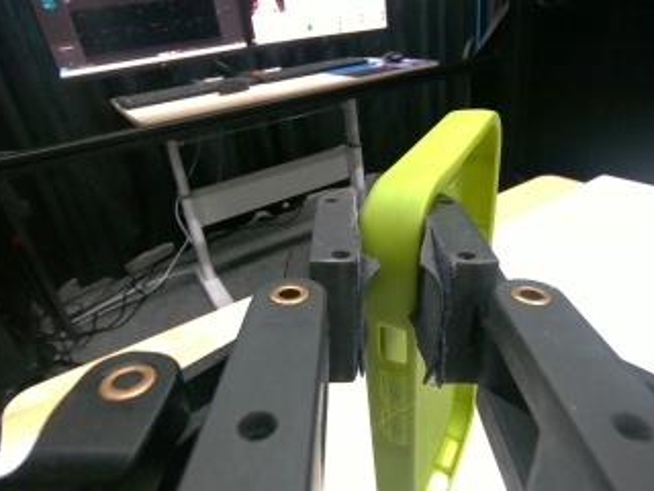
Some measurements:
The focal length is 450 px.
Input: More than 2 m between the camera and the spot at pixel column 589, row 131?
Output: no
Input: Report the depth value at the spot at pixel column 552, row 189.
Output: 0.68 m
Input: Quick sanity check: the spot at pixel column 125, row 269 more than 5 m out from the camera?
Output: no
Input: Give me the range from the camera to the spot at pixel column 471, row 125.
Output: 0.15 m
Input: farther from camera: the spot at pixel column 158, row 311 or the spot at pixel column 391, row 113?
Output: the spot at pixel column 391, row 113
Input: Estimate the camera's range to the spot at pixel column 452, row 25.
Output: 2.48 m
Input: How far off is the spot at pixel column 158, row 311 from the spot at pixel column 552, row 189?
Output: 1.48 m
